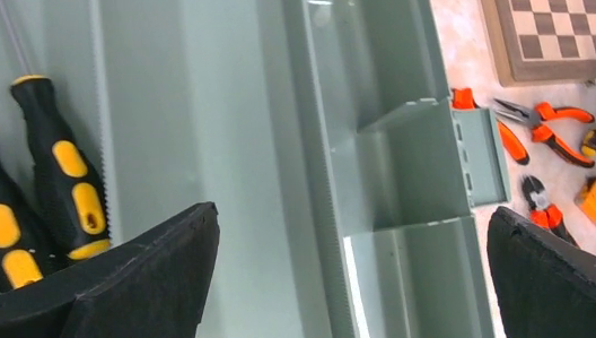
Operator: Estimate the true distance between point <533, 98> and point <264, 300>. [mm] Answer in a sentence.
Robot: Between point <533, 98> and point <264, 300>, the distance is 437 mm.
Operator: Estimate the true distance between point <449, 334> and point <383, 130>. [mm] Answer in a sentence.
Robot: Between point <449, 334> and point <383, 130>, the distance is 202 mm.
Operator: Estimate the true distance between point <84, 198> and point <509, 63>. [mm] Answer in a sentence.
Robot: Between point <84, 198> and point <509, 63>, the distance is 491 mm.
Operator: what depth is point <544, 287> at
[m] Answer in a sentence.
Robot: The camera sees point <544, 287> at a depth of 0.10 m.
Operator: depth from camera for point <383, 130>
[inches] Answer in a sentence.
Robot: Measured from the camera, point <383, 130> is 19 in away.
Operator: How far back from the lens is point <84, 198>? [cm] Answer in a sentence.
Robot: From the viewpoint of this photo, point <84, 198> is 22 cm away.
